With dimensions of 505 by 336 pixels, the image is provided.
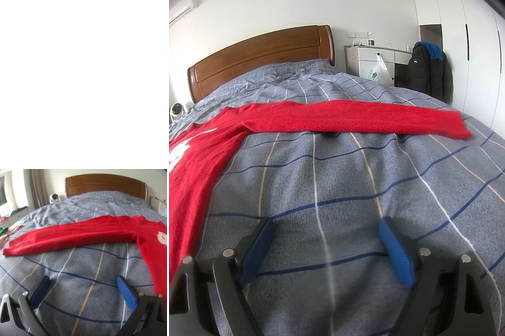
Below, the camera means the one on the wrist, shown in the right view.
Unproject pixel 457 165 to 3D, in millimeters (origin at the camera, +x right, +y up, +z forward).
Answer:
(119, 4, 124)

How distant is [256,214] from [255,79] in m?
1.34

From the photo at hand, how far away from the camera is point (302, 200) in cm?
10.6

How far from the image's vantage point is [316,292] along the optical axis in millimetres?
60

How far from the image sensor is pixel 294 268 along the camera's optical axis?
7.1cm

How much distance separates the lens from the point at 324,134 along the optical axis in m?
0.19

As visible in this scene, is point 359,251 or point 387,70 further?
point 387,70

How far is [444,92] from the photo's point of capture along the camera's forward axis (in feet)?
4.54

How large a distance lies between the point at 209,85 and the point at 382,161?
6.688 feet

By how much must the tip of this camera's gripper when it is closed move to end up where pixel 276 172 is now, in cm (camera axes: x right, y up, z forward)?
(-4.3, 4.0, 0.7)

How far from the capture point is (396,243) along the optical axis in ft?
0.24

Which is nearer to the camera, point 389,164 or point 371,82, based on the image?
point 389,164

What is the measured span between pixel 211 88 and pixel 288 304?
2061mm

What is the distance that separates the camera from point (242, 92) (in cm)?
77.7

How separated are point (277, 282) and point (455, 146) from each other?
206mm

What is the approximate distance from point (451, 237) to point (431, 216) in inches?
0.86

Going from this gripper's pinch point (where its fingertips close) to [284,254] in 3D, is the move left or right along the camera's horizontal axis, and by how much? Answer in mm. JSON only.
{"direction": "left", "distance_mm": 20}

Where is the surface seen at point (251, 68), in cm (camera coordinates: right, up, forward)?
(-85.0, 105.9, 124.5)

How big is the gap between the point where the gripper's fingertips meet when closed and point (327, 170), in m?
0.04

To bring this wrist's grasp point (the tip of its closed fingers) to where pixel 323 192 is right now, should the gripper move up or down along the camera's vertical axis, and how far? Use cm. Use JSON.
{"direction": "up", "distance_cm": 2.7}

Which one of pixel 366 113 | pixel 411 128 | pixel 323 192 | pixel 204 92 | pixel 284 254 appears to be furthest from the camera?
pixel 204 92

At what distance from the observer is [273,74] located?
3.488ft

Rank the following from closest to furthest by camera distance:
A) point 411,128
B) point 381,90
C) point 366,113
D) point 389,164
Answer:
point 389,164 < point 411,128 < point 366,113 < point 381,90

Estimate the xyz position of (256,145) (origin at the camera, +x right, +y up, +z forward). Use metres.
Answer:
(-0.100, 0.030, 0.180)

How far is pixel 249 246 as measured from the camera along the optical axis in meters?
0.07

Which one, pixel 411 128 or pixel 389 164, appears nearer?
pixel 389 164

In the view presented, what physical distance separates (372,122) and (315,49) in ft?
5.63
